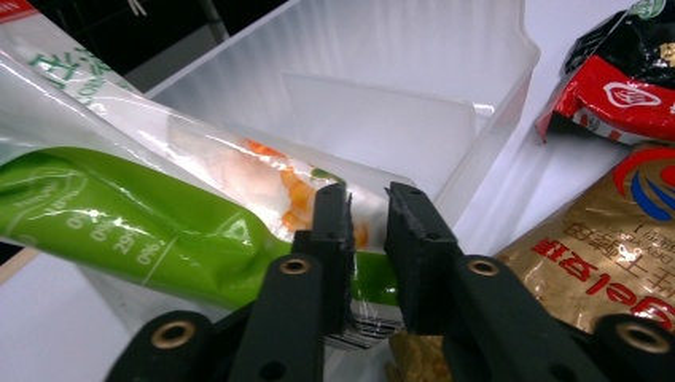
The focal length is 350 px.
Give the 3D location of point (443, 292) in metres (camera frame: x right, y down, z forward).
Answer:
(0.023, 0.022, 0.076)

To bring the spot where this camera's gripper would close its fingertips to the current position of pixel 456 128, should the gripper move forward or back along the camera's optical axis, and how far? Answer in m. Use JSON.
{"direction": "forward", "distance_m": 0.052}

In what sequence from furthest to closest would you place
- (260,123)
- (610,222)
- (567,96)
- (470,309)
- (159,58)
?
(159,58)
(260,123)
(567,96)
(610,222)
(470,309)

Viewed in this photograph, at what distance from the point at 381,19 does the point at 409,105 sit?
107 mm

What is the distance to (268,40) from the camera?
21.4cm

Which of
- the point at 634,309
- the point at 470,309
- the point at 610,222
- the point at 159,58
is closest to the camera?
the point at 470,309

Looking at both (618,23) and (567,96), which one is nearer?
(567,96)

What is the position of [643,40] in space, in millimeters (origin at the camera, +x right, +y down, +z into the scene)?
(186, -91, 208)

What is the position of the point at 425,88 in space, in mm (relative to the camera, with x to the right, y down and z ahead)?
(66, -78, 260)

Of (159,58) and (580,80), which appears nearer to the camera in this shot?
(580,80)

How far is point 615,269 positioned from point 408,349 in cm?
7.9

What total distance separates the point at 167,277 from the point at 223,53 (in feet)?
0.482

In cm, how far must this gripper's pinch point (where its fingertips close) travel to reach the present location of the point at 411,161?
10.5

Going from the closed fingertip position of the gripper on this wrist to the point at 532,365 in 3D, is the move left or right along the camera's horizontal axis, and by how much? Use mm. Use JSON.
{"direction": "right", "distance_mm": 17}

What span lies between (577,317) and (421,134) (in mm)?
108

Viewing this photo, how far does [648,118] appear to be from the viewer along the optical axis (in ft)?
0.555

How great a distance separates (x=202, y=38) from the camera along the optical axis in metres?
1.601

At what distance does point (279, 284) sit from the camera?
64 mm

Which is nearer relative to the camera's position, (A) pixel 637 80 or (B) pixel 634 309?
(B) pixel 634 309

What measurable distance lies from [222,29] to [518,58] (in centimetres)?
166.1

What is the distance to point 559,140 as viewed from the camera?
0.210 metres

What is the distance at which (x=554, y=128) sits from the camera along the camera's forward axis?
0.218 meters

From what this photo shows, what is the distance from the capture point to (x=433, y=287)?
0.076 metres

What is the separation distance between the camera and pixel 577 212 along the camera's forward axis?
0.474 ft

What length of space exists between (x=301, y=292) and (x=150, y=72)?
170.7cm

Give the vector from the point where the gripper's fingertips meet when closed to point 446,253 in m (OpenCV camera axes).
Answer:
(0.014, 0.006, -0.040)

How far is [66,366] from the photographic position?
184mm
